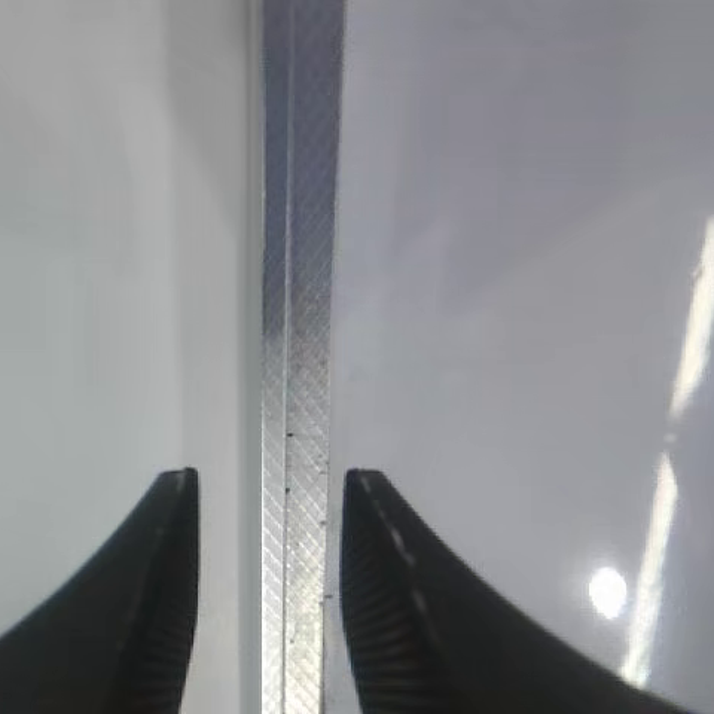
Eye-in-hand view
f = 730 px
1. How much do I need to move up or down, in my own frame, to center the gripper on the metal strip at column 304, row 30? [cm] Answer in JSON. Use signs: + is up.
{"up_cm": 8.0}
2. How far should the hand move laterally to line up with the metal strip at column 304, row 30? [cm] Answer in JSON. Use signs: + is right.
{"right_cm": 0.6}
